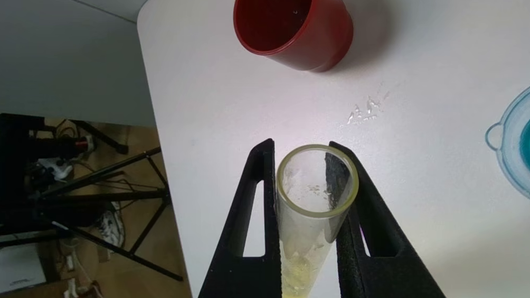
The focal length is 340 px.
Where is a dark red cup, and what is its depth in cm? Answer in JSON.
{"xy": [281, 17], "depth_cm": 33.3}
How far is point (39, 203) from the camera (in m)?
1.172
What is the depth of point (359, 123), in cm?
32.7
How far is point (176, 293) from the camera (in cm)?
166.6
